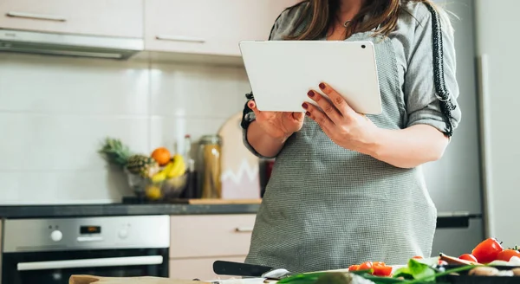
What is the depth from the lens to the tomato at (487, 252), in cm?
90.2
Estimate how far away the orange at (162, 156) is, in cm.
271.5
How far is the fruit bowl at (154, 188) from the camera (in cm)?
268.0
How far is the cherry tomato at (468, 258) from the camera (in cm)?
85.4
